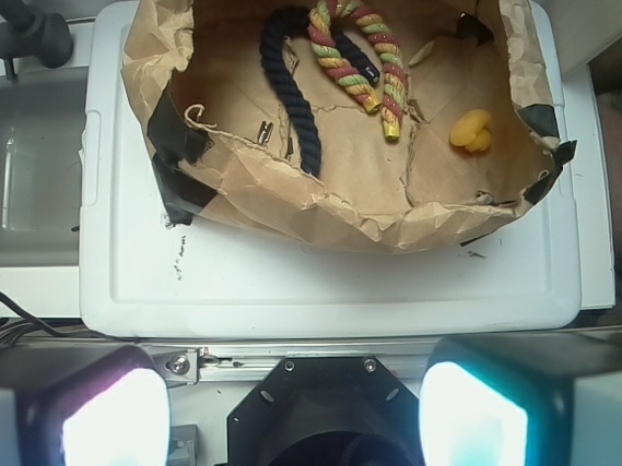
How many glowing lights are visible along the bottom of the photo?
Two lights

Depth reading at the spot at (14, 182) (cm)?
approx. 31.2 cm

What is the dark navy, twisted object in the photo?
It is a piece of thick, dark navy rope.

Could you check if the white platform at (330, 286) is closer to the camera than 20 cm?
no

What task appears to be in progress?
Picking items from a paper-lined container

